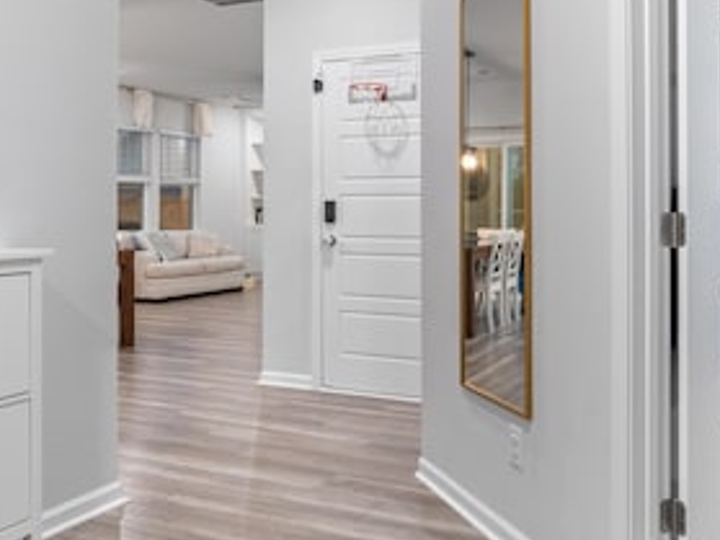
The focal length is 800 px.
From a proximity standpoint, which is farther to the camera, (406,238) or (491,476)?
(406,238)

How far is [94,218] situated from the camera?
2900 millimetres

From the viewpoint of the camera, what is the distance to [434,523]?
9.20 feet

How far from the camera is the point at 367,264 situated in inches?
187

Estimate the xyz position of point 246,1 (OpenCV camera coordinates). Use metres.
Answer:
(-0.84, -2.01, 5.94)

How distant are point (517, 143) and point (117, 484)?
1902 mm

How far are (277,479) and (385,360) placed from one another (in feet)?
5.06

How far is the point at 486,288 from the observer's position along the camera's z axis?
2.75m

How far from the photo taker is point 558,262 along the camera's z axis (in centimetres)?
228

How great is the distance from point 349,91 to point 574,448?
307 cm

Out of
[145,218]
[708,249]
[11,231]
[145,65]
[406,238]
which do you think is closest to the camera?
[708,249]

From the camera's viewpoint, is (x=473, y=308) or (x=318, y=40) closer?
(x=473, y=308)

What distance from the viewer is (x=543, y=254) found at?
7.79 ft

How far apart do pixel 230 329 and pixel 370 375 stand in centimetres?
305

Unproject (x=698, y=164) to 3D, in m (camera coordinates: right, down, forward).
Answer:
(0.83, -0.26, 1.91)

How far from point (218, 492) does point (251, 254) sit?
9.90m

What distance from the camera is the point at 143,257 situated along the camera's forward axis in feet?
31.1

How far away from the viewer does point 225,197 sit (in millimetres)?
12339

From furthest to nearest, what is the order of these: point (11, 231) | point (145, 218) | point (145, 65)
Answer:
point (145, 218)
point (145, 65)
point (11, 231)

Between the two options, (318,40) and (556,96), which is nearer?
(556,96)

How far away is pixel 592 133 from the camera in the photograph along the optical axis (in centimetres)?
206

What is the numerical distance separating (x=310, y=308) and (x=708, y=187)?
328 cm

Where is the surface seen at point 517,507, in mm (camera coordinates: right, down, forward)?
(497, 741, 2514)
